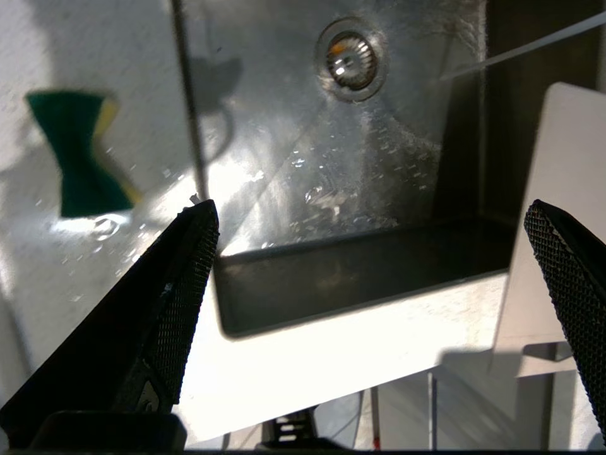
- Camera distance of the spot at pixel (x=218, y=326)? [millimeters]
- 390 mm
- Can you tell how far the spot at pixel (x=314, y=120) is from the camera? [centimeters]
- 59.8 cm
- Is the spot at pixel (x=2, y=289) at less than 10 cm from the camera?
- no
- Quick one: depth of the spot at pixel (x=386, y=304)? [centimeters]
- 43.9 cm
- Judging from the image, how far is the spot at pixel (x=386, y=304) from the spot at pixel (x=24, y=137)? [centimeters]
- 34.7 cm
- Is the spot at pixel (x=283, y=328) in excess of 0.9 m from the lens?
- no
